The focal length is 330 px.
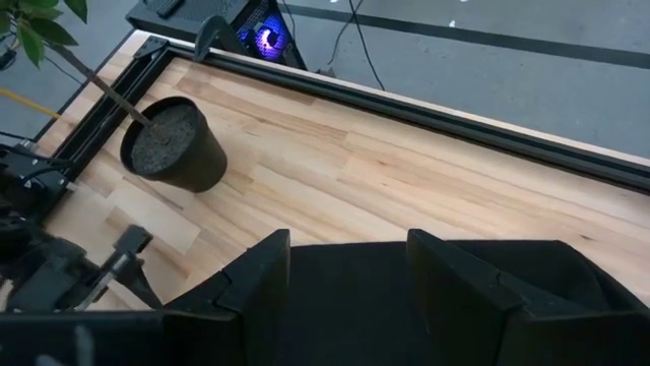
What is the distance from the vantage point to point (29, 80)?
8.520 feet

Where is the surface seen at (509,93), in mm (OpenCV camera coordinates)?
(769, -380, 1353)

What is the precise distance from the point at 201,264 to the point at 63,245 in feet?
0.51

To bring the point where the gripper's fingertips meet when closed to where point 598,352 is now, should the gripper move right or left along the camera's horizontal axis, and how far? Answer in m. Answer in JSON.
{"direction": "right", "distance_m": 0.026}

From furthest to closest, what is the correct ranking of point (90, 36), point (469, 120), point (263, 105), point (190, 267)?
point (90, 36) → point (263, 105) → point (190, 267) → point (469, 120)

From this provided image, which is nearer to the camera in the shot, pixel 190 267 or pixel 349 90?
pixel 190 267

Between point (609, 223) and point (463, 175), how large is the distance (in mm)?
143

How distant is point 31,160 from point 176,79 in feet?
0.94

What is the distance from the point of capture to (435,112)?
1.372ft

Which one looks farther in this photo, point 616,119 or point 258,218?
point 616,119

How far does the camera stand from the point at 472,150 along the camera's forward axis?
39.6 centimetres

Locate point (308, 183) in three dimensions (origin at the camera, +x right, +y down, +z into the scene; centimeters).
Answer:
(-2.0, -0.2, 44.4)

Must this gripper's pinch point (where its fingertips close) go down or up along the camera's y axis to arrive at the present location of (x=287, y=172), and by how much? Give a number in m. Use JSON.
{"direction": "up", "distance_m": 0.036}

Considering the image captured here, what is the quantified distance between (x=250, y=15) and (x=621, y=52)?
142.2 centimetres

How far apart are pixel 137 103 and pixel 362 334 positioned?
58.2 centimetres

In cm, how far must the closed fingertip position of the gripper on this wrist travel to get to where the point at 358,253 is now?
27.9

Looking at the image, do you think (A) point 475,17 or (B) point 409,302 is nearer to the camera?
(B) point 409,302

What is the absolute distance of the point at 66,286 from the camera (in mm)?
321

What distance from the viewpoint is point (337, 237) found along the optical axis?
0.40 meters

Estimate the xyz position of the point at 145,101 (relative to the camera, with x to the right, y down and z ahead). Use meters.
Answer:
(-0.338, -0.160, 0.627)

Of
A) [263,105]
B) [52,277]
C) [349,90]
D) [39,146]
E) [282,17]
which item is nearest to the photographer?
[52,277]

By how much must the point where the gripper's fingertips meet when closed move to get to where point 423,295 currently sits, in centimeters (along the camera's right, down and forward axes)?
(1.8, 1.3, -1.4)

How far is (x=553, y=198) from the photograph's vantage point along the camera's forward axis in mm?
347

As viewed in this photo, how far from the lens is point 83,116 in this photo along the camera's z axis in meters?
0.63

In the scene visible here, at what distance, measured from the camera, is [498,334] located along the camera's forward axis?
0.06 meters

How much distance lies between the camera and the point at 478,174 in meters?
0.38

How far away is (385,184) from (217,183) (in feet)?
0.81
